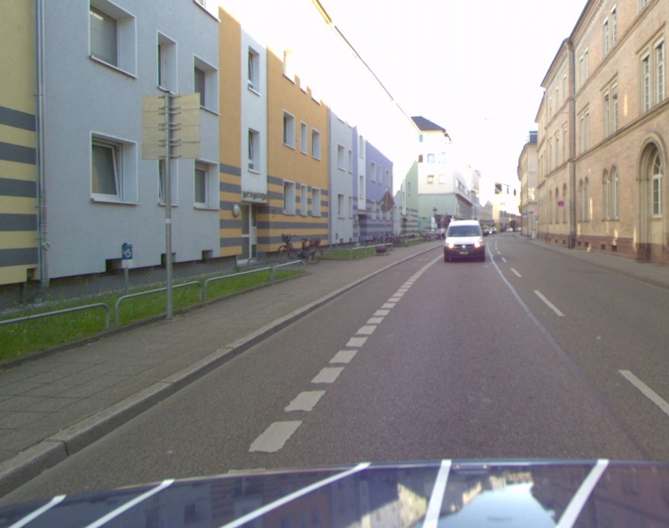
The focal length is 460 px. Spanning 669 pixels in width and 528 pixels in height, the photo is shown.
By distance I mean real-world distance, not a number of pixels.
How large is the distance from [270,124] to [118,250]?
27.9 ft

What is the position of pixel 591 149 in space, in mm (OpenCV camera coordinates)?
(14442, -6383, 23101)

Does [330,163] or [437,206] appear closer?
[330,163]

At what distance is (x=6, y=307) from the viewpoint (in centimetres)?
906

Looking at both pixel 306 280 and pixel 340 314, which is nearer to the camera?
pixel 340 314

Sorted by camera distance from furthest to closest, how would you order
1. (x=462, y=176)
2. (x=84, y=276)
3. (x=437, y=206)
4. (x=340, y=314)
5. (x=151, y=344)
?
(x=462, y=176)
(x=437, y=206)
(x=84, y=276)
(x=340, y=314)
(x=151, y=344)

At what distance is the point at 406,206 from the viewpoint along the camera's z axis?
4468 centimetres

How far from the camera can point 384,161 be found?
117 feet

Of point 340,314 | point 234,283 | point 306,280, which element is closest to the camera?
point 340,314

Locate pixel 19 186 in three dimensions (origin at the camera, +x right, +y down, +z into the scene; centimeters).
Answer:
(-490, -131, 894)

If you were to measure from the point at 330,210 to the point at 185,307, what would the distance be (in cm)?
1608

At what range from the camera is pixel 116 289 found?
444 inches

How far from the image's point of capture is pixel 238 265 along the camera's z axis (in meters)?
16.8

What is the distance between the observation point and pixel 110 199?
38.0ft

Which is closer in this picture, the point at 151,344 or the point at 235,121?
the point at 151,344

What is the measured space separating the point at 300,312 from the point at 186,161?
3335 mm

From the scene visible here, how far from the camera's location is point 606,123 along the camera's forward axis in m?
21.2

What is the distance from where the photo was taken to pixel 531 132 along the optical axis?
2468 inches

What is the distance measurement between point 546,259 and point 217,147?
15.0 metres

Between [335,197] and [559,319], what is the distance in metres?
18.9

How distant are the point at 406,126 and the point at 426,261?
2671 centimetres

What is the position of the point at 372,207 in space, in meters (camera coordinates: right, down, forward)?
(2.84, -3.91, 32.24)

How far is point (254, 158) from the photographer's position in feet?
56.4
